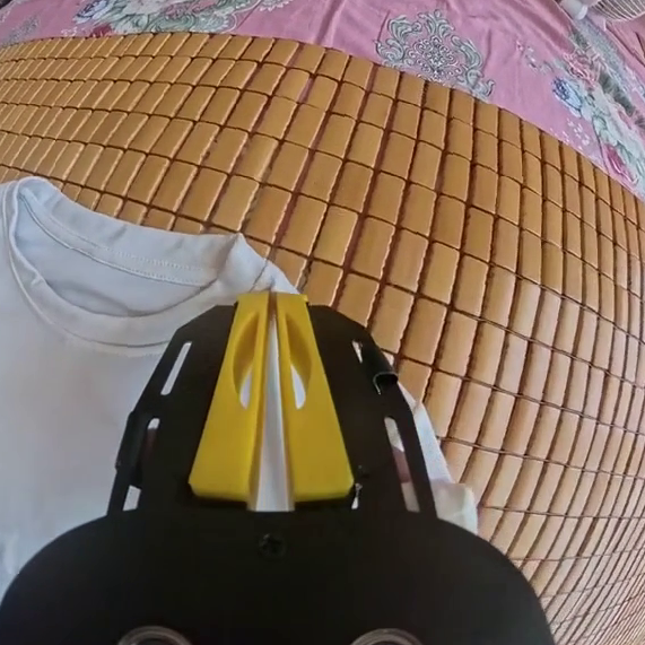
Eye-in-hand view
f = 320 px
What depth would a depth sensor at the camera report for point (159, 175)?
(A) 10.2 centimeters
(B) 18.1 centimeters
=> B
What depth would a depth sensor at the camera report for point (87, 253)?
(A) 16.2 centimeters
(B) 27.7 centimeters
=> A
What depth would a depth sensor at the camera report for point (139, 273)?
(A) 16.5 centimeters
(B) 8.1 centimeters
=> A
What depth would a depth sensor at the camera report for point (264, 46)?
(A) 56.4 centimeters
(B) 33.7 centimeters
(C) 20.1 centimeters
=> C
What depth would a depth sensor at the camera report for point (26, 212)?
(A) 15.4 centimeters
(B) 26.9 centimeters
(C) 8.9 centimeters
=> A
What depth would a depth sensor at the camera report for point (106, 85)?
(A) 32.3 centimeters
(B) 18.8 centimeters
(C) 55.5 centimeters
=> B
